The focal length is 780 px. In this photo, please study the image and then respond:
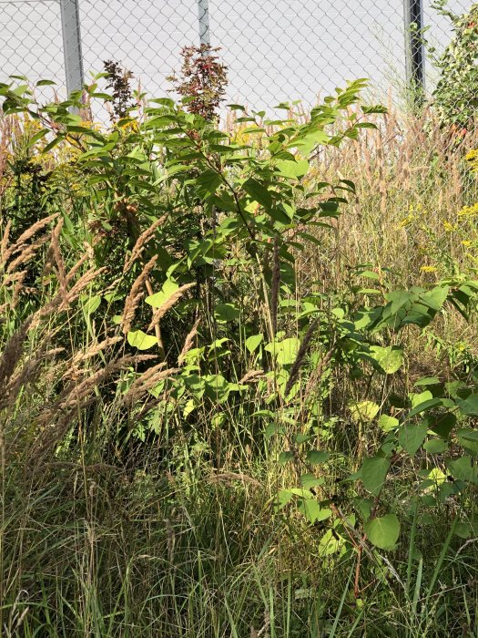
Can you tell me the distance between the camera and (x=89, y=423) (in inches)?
91.5

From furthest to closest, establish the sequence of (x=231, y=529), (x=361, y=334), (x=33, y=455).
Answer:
(x=361, y=334) > (x=231, y=529) > (x=33, y=455)

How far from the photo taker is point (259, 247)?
2.29m

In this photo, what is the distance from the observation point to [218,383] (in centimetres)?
206

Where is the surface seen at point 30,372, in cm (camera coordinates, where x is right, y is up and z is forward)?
(-31, -8, 117)

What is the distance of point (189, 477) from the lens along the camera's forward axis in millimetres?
1922

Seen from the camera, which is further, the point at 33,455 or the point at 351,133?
the point at 351,133

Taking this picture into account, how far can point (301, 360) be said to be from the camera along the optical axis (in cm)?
126

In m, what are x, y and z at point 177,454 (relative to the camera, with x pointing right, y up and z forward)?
(-0.16, -0.36, 2.10)

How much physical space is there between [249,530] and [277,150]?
924mm

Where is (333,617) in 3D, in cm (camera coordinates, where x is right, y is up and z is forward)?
(19, -59, 155)

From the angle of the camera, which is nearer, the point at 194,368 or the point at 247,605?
the point at 247,605

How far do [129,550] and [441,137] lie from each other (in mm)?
3313

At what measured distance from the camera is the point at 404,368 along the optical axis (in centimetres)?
224

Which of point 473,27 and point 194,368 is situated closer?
point 194,368

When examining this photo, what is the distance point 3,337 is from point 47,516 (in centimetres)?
72

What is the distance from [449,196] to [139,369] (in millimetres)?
2043

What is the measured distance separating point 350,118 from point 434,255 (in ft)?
3.35

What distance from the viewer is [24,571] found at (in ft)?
4.75

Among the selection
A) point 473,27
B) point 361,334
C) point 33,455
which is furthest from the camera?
point 473,27

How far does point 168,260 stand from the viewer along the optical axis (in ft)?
7.39

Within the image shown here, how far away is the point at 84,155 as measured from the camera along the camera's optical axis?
195 cm

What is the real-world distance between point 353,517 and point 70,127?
1214 millimetres
